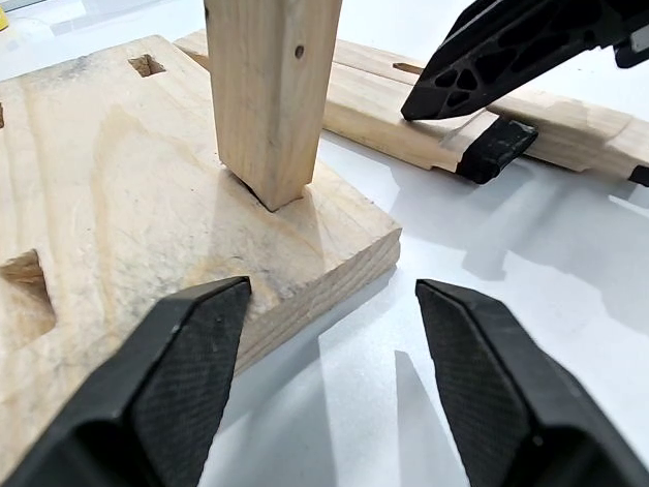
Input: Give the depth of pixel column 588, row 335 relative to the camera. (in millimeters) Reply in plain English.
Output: The camera is 113 mm from pixel column 588, row 335.
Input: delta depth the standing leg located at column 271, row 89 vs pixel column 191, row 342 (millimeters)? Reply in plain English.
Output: 27 mm.
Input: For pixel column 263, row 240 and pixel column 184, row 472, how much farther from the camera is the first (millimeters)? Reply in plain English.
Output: The gap is 48 mm.
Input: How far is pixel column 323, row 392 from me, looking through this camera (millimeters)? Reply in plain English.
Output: It's about 103 mm away.
